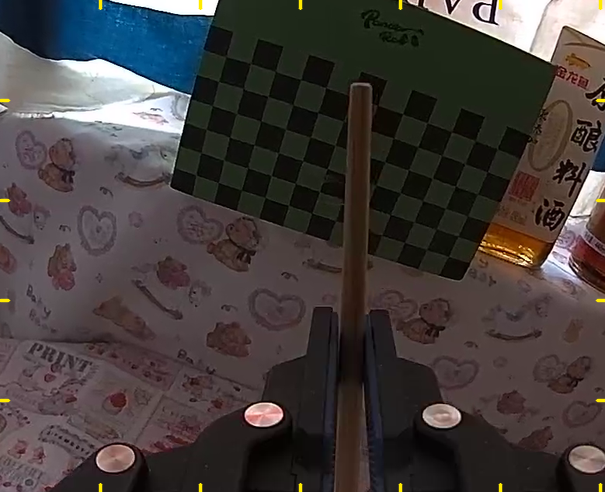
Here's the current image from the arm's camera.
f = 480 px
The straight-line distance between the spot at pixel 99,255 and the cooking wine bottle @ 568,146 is 31.4 cm.
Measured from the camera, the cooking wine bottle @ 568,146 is 26.7 cm away.
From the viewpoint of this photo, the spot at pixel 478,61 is 20.5 cm away.
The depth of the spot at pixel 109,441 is 25.4 cm.
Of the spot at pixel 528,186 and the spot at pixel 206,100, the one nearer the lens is the spot at pixel 206,100.
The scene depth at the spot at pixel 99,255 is 29.7 cm.
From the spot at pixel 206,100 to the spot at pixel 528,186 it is 20.6 cm.
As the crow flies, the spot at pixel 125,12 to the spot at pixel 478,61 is 21.6 cm.
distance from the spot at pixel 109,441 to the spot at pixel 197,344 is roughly 9.6 cm
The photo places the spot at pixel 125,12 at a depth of 26.3 cm.
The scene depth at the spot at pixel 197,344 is 32.3 cm.
